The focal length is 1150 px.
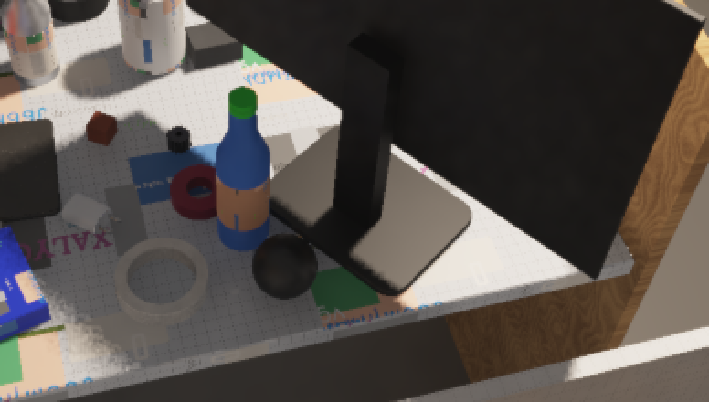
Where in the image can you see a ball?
(284, 265)

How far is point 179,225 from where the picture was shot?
1.35m

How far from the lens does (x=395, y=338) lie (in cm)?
216.6

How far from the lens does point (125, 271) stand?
127.7 cm

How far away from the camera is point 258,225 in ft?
4.28

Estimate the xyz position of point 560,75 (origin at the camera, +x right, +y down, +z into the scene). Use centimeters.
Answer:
(18.4, -11.2, 102.2)

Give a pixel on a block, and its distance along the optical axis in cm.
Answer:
[101,128], 139.6 cm

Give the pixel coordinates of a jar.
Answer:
(150, 11)

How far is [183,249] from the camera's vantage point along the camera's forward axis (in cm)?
130.1

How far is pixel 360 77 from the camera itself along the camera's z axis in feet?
3.86

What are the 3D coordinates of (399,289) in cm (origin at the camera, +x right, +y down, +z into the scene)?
(5.1, 10.0, 130.5)

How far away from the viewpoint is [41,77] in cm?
145.8

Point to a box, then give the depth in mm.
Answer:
(211, 46), 1482 mm

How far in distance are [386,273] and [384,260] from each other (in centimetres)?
1.8

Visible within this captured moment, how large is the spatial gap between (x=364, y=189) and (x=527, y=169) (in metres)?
0.23

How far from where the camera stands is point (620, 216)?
108.3cm
